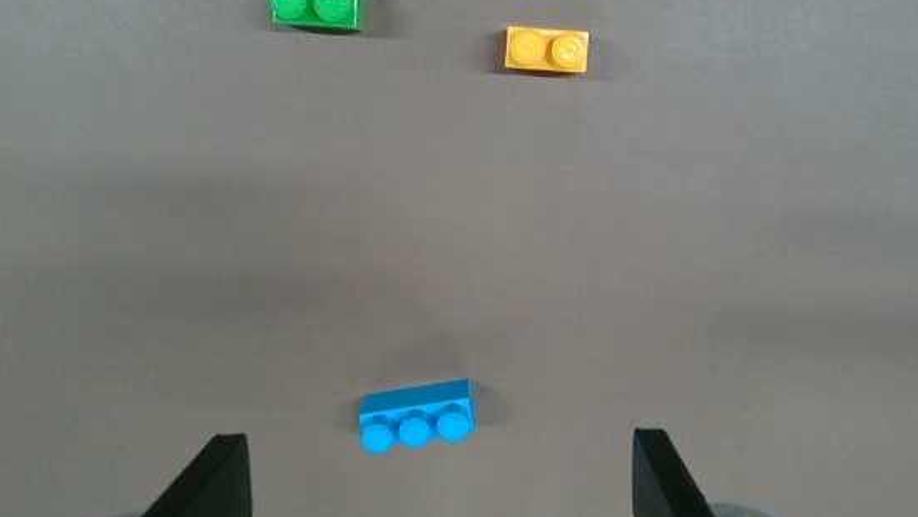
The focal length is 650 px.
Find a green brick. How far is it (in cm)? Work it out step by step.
Location: (306, 5)
Edges: (269, 2), (364, 10)
Span in the image = sqrt((364 - 269)**2 + (10 - 2)**2) = 95 px
True span ~ 6.9 cm
Depth = focal length * true span / span in the image = 650 * 6.9 / 95 = 47.2 cm
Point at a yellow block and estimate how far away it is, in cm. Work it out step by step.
Location: (534, 49)
Edges: (507, 47), (587, 52)
Span in the image = sqrt((587 - 507)**2 + (52 - 47)**2) = 80 px
True span ~ 6.1 cm
Depth = focal length * true span / span in the image = 650 * 6.1 / 80 = 49.6 cm
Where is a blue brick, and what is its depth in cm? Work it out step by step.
Location: (415, 415)
Edges: (361, 426), (471, 408)
Span in the image = sqrt((471 - 361)**2 + (426 - 408)**2) = 111 px
True span ~ 9.4 cm
Depth = focal length * true span / span in the image = 650 * 9.4 / 111 = 55.0 cm
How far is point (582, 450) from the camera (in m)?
0.596
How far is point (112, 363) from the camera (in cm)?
57.1
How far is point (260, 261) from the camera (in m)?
0.557
